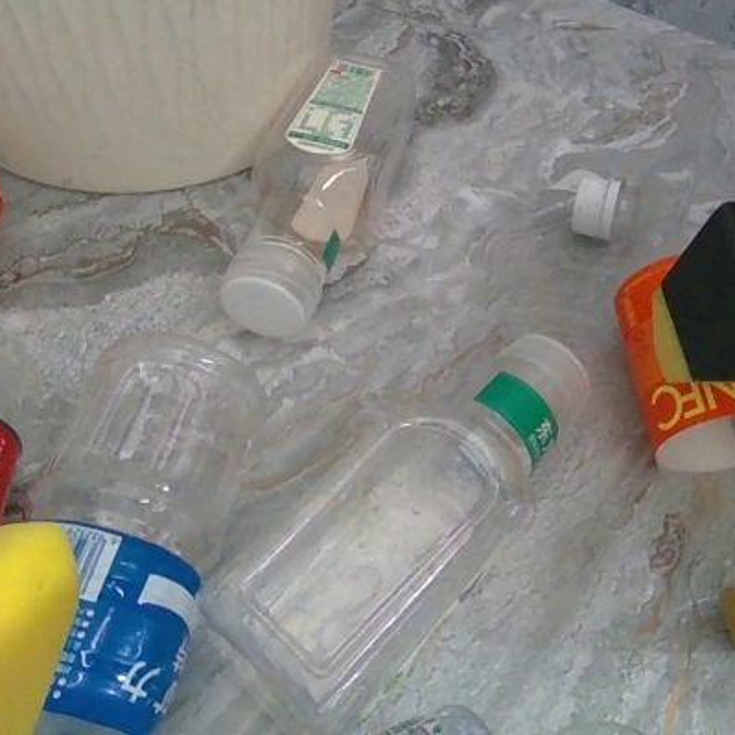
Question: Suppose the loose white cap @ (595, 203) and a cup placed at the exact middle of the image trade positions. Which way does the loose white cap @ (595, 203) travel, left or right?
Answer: left

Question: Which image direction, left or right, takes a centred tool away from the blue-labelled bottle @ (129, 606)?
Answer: right

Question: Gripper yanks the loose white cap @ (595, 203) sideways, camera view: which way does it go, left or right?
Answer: left

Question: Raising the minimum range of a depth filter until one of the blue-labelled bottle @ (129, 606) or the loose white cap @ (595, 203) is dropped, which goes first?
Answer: the blue-labelled bottle

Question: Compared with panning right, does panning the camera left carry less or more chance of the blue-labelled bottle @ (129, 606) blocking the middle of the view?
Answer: more

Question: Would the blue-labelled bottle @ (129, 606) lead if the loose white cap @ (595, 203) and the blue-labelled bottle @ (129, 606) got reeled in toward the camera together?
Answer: yes

